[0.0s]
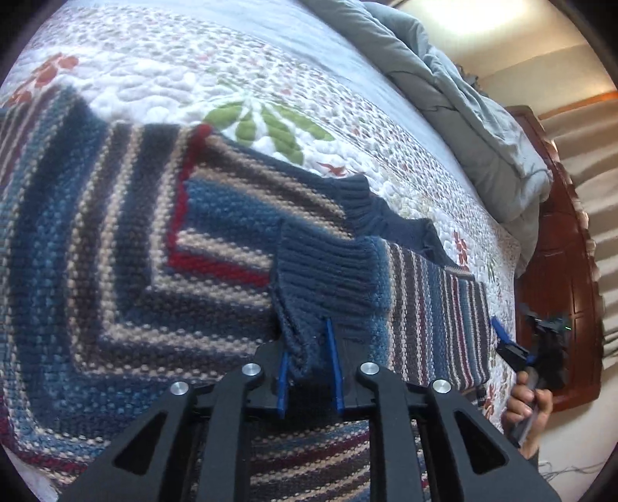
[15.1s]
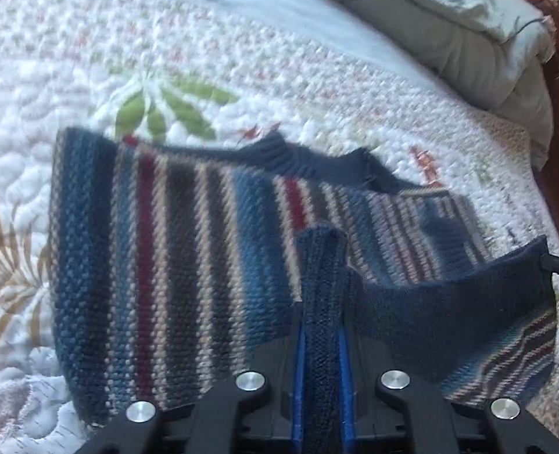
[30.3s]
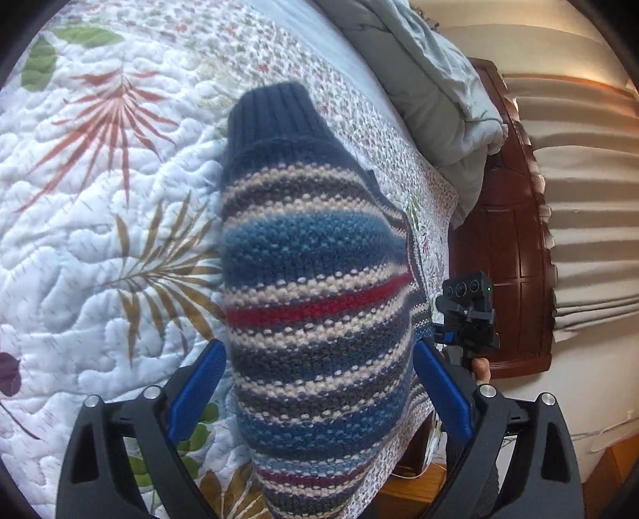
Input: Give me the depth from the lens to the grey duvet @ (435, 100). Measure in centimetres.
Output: 49 cm
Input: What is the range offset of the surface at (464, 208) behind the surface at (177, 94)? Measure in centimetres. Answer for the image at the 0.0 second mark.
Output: 31 cm
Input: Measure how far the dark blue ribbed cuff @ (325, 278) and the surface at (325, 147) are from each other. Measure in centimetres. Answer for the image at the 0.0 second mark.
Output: 14 cm
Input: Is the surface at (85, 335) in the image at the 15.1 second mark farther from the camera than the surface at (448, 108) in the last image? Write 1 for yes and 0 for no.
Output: 0
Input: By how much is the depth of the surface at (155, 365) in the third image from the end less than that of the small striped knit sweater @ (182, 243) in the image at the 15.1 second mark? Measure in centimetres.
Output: 12 cm
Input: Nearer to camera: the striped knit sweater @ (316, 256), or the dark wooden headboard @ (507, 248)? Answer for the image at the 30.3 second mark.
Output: the striped knit sweater
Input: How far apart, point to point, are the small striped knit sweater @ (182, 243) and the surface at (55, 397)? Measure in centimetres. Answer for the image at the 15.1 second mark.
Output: 11 cm
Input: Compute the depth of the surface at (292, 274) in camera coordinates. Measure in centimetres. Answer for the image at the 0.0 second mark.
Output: 13 cm
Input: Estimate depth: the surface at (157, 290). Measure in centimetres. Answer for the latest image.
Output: 11 cm
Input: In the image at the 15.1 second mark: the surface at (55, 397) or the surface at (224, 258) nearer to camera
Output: the surface at (55, 397)
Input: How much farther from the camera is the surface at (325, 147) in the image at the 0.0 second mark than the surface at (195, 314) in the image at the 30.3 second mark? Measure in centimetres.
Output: 9 cm
